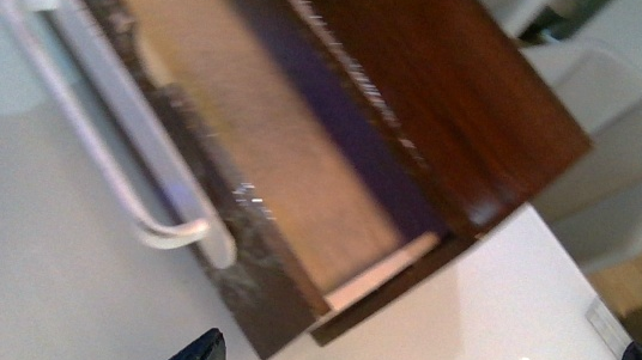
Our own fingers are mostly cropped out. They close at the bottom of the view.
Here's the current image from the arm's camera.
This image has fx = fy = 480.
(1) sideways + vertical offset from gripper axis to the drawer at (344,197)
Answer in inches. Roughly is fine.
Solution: left 1 inch, then down 3 inches
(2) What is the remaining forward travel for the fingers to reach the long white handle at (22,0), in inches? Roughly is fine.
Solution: 8 inches
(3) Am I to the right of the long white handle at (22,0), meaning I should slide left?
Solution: yes
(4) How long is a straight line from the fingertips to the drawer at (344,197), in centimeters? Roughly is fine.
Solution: 26 centimeters
